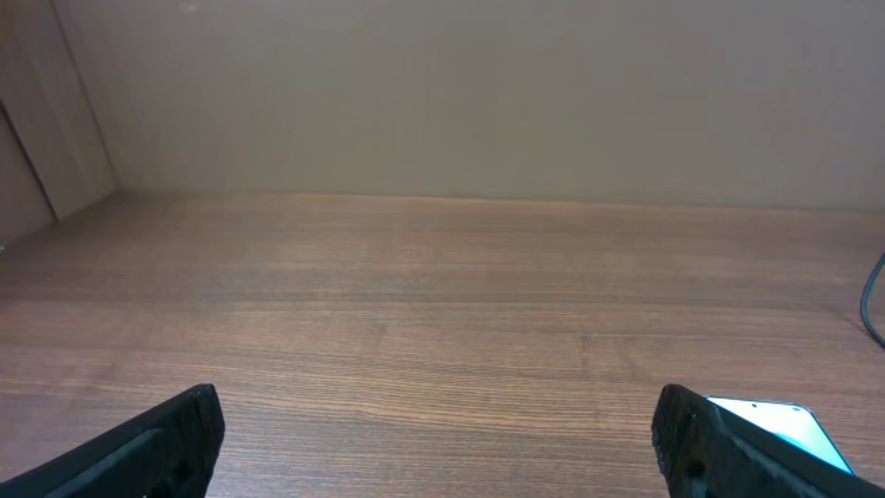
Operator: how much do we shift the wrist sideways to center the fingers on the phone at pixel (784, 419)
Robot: right: 0.227 m
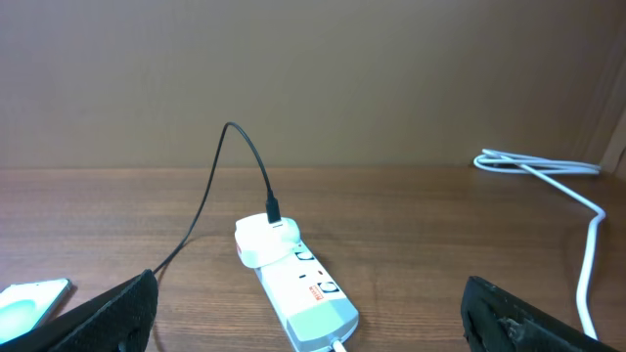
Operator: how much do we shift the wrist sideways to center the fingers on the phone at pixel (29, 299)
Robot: left: 0.294 m
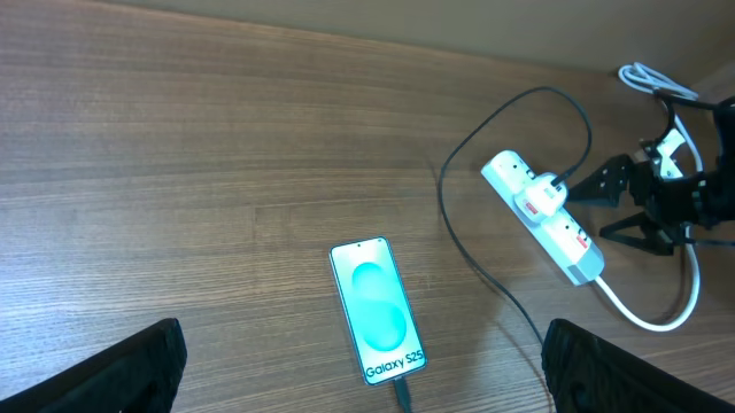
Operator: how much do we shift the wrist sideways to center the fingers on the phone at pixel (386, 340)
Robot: right: 0.019 m
